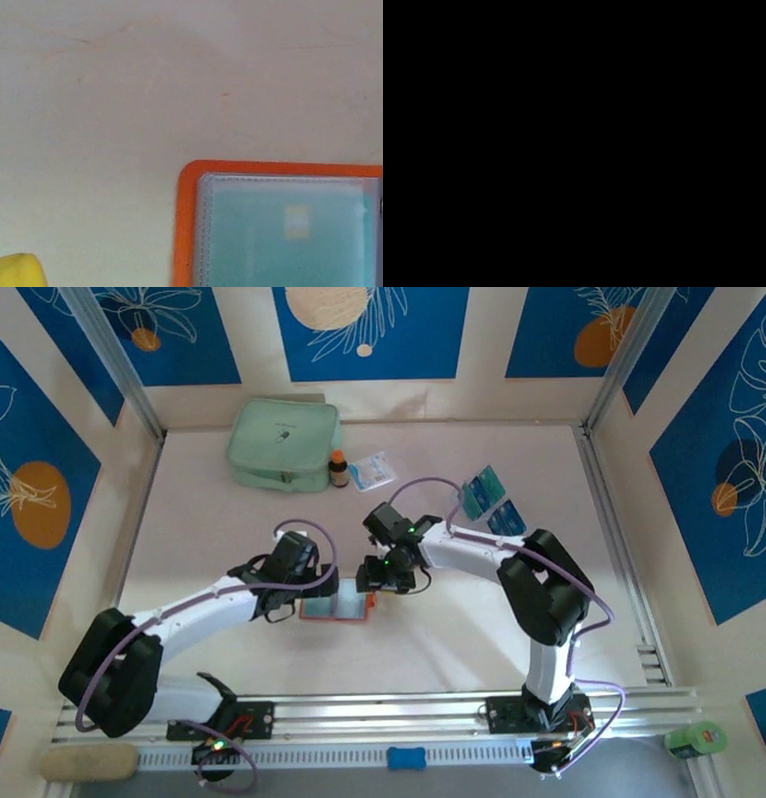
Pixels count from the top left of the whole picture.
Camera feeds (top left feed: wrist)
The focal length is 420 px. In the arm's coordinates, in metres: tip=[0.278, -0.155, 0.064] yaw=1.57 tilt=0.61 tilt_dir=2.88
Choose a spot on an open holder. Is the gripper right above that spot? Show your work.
Open holder: pixel (327, 279)
Going straight down, the gripper lands at: (226, 243)
Offset right in the image: about 0.034 m
Offset up in the image: about -0.013 m
Image right, in the arm's axes = (cos(yaw), sin(yaw)) = (cos(1.57), sin(1.57)) = (0.001, 1.000)
Image up, in the arm's axes = (-sin(yaw), cos(yaw)) = (-1.000, 0.001)
Move = offset right * image right + offset up * image up = 0.034 * (0.001, 1.000) + (-0.013) * (-1.000, 0.001) = (0.013, 0.034) m
Target = tip + move = (0.278, -0.155) + (0.013, 0.034) = (0.291, -0.121) m
Length of the move = sqrt(0.013^2 + 0.034^2) = 0.036 m
Lined up (within 0.02 m)? 0.036 >= 0.02, so no
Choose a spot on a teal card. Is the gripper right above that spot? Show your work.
Teal card: pixel (290, 279)
Going straight down, the gripper lands at: (226, 243)
Offset right in the image: about 0.021 m
Offset up in the image: about -0.013 m
Image right, in the arm's axes = (cos(yaw), sin(yaw)) = (cos(1.57), sin(1.57)) = (0.001, 1.000)
Image up, in the arm's axes = (-sin(yaw), cos(yaw)) = (-1.000, 0.001)
Move = offset right * image right + offset up * image up = 0.021 * (0.001, 1.000) + (-0.013) * (-1.000, 0.001) = (0.013, 0.021) m
Target = tip + move = (0.278, -0.155) + (0.013, 0.021) = (0.291, -0.134) m
Length of the move = sqrt(0.013^2 + 0.021^2) = 0.025 m
Lined up (within 0.02 m)? 0.025 >= 0.02, so no
